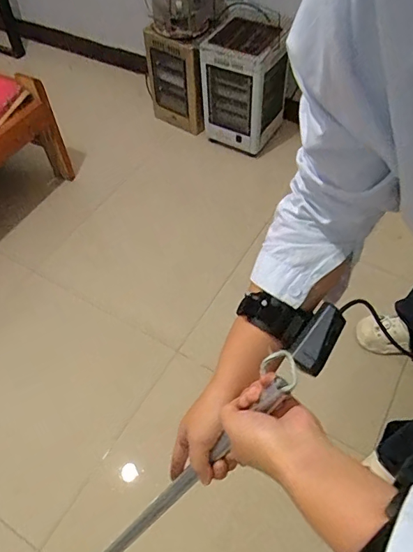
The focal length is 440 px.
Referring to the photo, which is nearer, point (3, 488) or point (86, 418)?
point (3, 488)

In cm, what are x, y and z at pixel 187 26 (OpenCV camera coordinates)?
(-6.4, -82.6, 146.0)

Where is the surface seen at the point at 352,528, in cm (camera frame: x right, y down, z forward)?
(9.8, 16.9, 29.5)

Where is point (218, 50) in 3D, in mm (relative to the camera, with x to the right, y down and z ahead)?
(36, -712, 1396)

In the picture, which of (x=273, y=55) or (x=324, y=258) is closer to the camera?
(x=324, y=258)

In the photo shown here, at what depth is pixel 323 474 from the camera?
0.325 meters

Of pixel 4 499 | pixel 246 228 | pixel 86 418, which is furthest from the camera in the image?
pixel 246 228

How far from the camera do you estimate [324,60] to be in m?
0.264

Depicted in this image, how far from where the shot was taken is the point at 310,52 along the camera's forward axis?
28.1 cm

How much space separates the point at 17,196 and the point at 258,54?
0.936 metres

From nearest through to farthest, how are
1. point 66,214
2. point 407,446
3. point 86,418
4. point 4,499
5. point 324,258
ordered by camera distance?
point 324,258 → point 407,446 → point 4,499 → point 86,418 → point 66,214

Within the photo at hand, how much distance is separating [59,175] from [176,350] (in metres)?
0.813

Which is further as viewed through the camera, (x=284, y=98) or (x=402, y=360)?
(x=284, y=98)

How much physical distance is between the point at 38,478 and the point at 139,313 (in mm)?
654

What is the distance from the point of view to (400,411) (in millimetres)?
1128

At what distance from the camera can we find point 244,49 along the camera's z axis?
143.9 centimetres

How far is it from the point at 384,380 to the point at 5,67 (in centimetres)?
216.2

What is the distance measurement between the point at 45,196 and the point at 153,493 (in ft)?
3.549

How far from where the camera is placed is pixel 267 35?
4.718 feet

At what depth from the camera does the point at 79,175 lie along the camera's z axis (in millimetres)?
1669

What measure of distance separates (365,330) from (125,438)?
2.306 ft

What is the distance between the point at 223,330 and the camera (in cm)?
129.9

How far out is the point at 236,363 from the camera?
44.6cm
